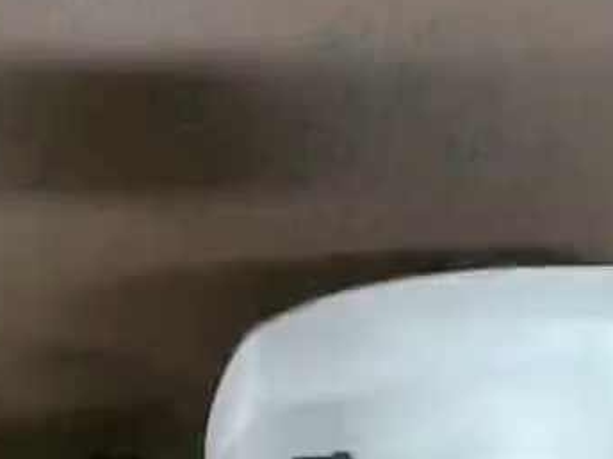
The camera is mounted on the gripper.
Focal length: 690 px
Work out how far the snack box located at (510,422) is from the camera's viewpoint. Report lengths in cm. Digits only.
19.7
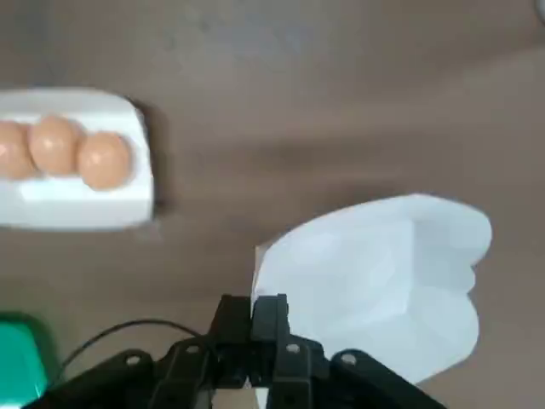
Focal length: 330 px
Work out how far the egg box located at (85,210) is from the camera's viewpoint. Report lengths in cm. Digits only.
33.5
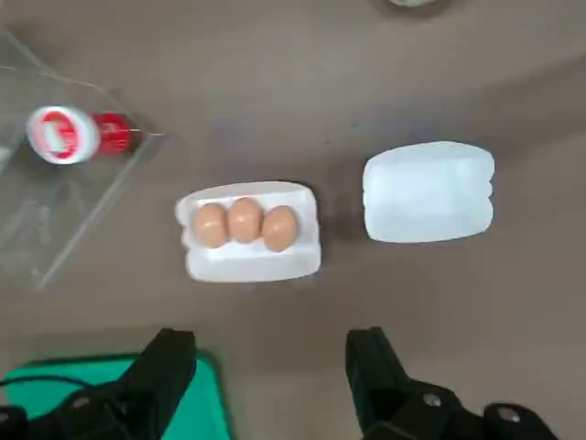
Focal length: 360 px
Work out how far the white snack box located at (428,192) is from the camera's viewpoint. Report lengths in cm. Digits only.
43.6
